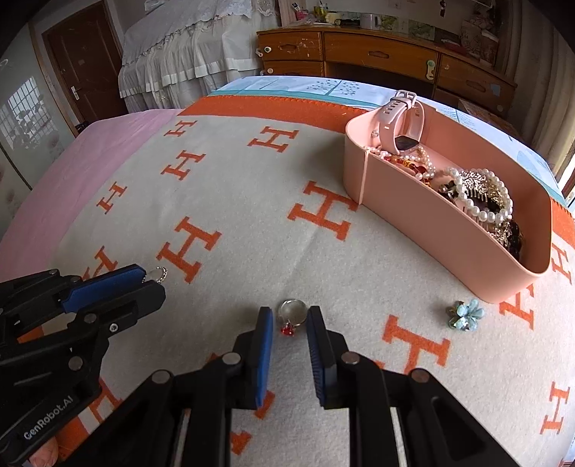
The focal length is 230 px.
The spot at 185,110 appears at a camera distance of 0.35 m.
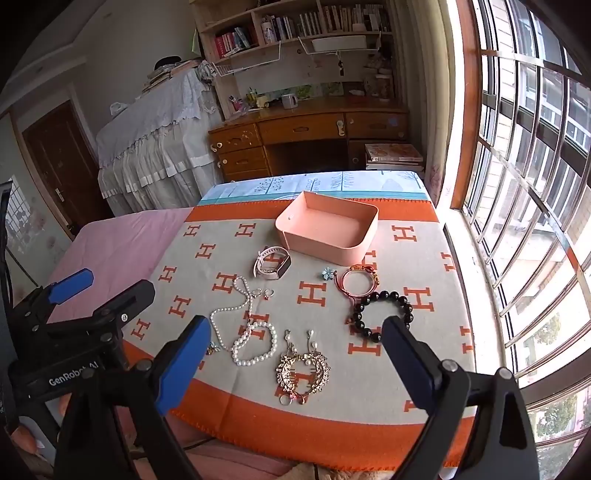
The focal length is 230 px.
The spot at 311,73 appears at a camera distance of 1.23 m.
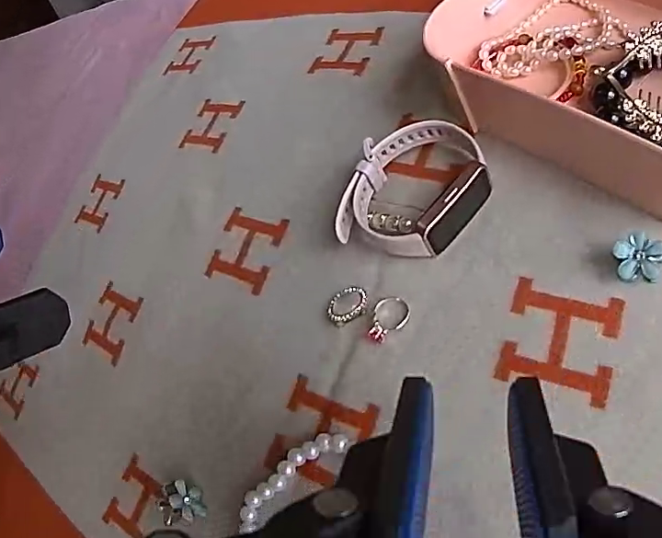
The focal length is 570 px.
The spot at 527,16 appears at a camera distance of 0.29 m.
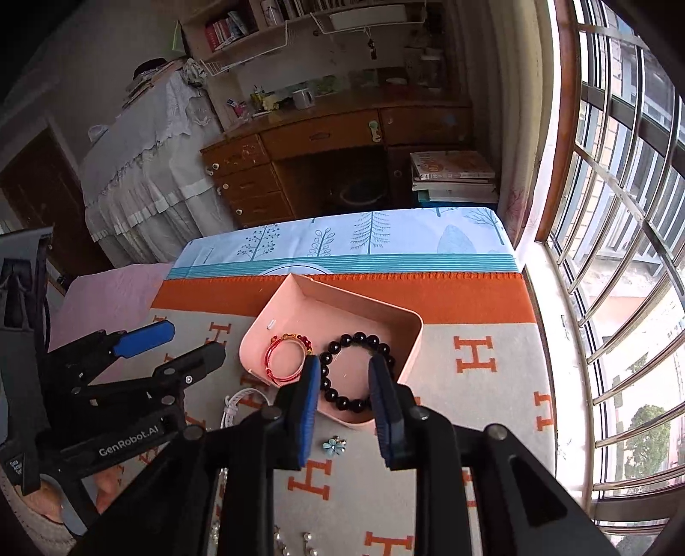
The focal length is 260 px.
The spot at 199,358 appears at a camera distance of 0.14 m.
